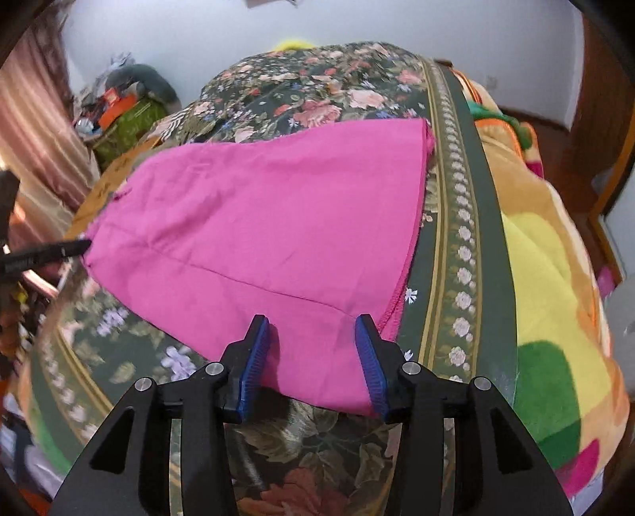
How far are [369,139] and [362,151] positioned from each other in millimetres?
22

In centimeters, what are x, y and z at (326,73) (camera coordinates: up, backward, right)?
(44.2, -44.2, 3.6)

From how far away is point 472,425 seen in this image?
1.92 inches

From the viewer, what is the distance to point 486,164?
199 millimetres

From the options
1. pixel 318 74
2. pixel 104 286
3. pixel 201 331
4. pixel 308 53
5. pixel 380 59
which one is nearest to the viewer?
pixel 201 331

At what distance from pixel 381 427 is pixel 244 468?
6.4cm

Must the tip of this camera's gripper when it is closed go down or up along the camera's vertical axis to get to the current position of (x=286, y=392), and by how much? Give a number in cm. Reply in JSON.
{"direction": "down", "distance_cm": 2.4}

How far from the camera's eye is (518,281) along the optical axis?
130 millimetres

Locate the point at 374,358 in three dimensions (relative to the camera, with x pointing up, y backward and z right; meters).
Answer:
(-0.035, -0.085, 0.024)

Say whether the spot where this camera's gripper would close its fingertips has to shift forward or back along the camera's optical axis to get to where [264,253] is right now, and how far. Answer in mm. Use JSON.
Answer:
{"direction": "forward", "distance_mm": 27}

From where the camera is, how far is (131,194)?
0.689 feet

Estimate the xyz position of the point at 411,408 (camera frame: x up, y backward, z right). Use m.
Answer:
(-0.043, -0.060, 0.030)

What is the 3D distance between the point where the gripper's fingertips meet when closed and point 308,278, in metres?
0.03

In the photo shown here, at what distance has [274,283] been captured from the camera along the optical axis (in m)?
0.14

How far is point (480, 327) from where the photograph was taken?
4.69 inches

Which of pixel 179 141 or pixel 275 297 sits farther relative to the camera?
pixel 179 141

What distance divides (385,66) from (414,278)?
0.46 metres

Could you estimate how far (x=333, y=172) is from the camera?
196mm

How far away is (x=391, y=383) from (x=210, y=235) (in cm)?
15.5

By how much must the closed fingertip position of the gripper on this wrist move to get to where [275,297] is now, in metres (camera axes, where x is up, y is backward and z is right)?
(0.018, -0.007, -0.021)

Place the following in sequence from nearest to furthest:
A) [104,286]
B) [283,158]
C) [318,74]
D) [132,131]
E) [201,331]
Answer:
[201,331]
[104,286]
[283,158]
[318,74]
[132,131]

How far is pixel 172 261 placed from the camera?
0.521 ft

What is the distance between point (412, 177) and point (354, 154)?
58 mm

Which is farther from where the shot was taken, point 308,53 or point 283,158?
point 308,53

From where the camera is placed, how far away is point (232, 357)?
84 mm

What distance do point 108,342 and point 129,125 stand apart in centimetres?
162.7

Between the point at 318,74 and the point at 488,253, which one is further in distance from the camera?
the point at 318,74
